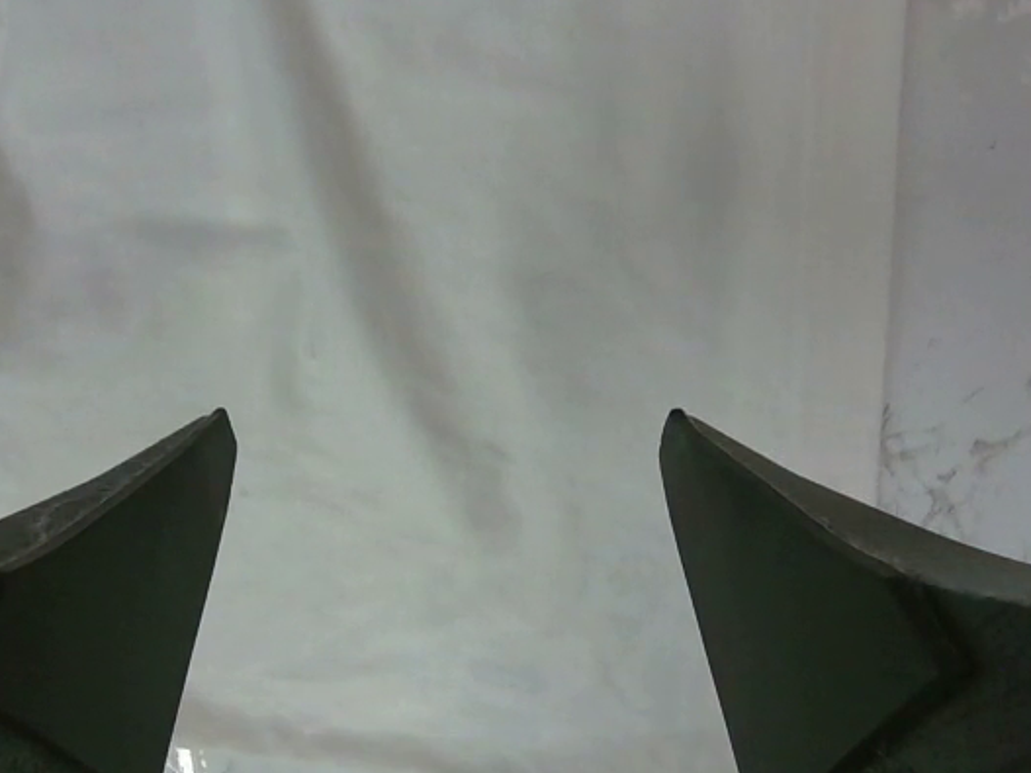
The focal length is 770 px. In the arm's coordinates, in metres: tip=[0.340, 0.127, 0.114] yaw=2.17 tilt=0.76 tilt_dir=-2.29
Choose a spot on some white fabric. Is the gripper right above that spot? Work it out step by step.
White fabric: pixel (447, 169)
Where the gripper would land: (521, 351)
Gap right in the image: about -0.024 m
Gap up in the image: about 0.057 m
Image right, in the arm's axes = (cos(yaw), sin(yaw)) = (cos(2.17), sin(2.17)) = (-0.564, 0.826)
Image up, in the arm's axes = (-sin(yaw), cos(yaw)) = (-0.826, -0.564)
Move = gap right * image right + gap up * image up = -0.024 * (-0.564, 0.826) + 0.057 * (-0.826, -0.564) = (-0.034, -0.052) m
Goal = tip + move = (0.340, 0.127) + (-0.034, -0.052) = (0.306, 0.075) m
Length of the move = sqrt((-0.034)^2 + (-0.052)^2) = 0.062 m
Lined up (within 0.02 m)? 0.062 >= 0.02, so no
